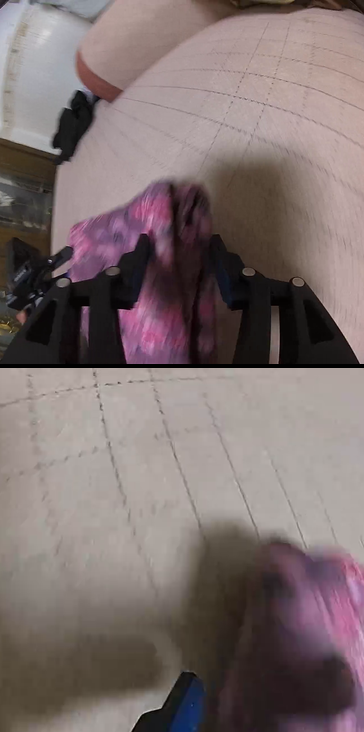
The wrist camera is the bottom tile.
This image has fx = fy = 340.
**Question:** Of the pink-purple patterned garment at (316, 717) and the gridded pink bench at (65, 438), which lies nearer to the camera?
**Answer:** pink-purple patterned garment

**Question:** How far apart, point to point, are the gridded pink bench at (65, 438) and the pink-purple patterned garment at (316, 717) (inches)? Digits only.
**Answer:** 5.7

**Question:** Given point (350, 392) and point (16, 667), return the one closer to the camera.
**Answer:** point (16, 667)

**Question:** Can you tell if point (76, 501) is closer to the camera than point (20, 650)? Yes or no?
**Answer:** No

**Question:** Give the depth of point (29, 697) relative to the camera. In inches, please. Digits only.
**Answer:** 4.1

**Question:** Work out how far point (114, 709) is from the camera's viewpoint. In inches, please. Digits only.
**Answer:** 4.6

